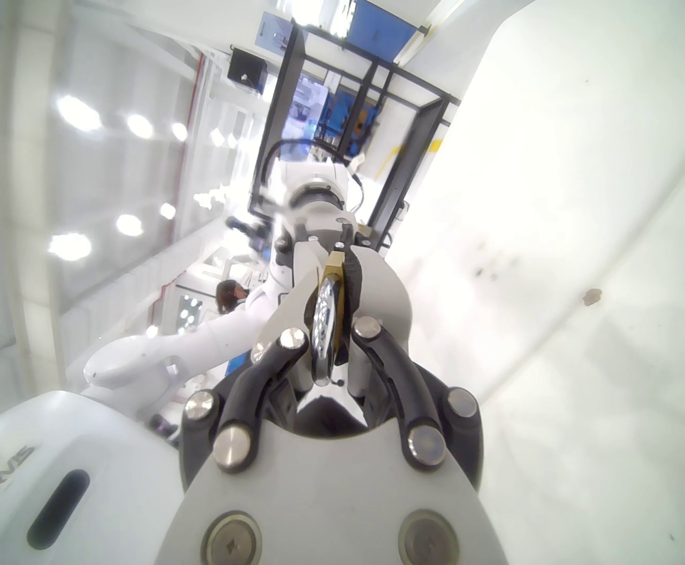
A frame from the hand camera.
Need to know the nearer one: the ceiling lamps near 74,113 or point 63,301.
The ceiling lamps near 74,113.

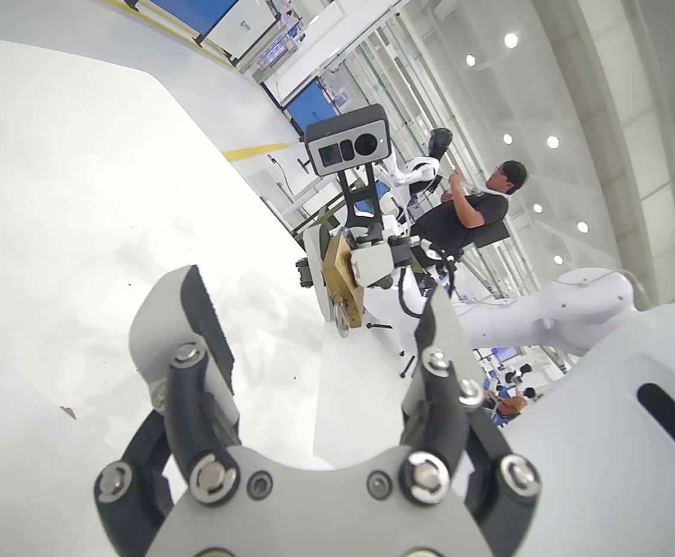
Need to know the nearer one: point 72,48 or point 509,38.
Point 72,48.

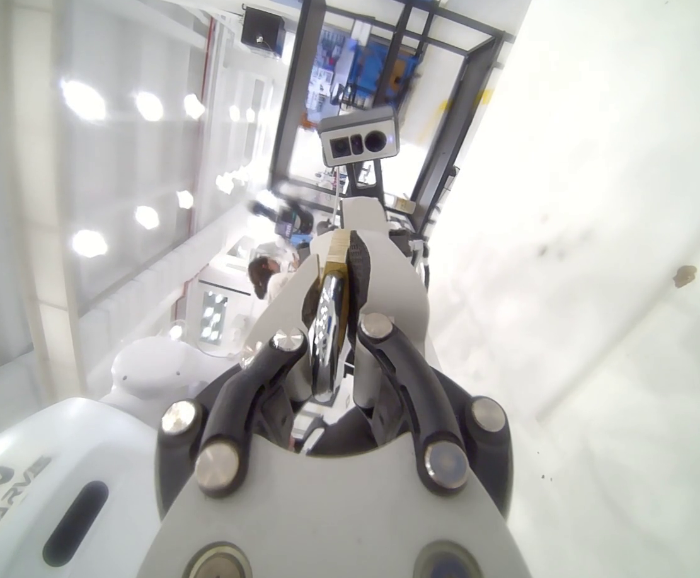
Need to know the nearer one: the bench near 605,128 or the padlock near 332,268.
The padlock.

